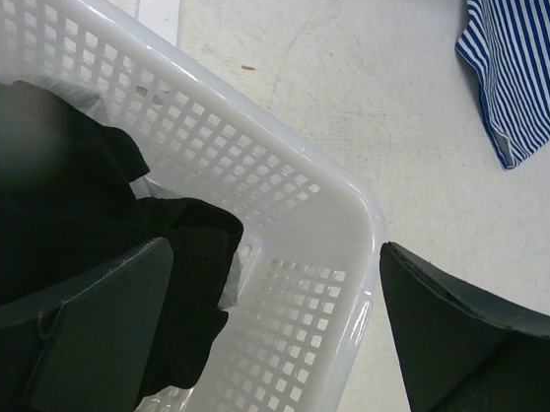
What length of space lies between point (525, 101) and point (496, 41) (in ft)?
0.276

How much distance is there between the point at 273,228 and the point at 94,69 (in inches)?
6.09

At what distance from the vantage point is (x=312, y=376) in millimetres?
214

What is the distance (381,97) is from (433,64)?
9.2 centimetres

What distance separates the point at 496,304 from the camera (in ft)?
0.277

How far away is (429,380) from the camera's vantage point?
96 millimetres

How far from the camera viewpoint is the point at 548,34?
469 mm

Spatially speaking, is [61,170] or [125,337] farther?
[61,170]

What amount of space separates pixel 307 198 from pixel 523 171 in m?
0.364

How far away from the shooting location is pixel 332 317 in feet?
0.737

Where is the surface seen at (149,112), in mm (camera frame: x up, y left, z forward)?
(55, 75, 232)

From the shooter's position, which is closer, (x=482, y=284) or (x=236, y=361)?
(x=236, y=361)

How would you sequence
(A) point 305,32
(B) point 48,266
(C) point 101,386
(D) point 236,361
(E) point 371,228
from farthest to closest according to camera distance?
(A) point 305,32 > (D) point 236,361 > (E) point 371,228 > (B) point 48,266 > (C) point 101,386

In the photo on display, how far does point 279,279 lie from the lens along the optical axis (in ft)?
0.914

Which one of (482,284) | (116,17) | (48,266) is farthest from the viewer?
(482,284)

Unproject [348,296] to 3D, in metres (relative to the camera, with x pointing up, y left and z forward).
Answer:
(-0.053, -0.043, 0.226)

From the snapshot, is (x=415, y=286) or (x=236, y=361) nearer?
(x=415, y=286)

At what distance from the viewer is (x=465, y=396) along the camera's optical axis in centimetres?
7.6

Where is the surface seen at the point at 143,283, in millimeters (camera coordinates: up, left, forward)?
(-25, 42, 125)

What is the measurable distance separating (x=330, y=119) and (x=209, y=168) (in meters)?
0.151

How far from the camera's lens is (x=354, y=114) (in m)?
0.373

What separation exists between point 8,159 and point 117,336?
9.2 centimetres

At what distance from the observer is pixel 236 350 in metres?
0.269
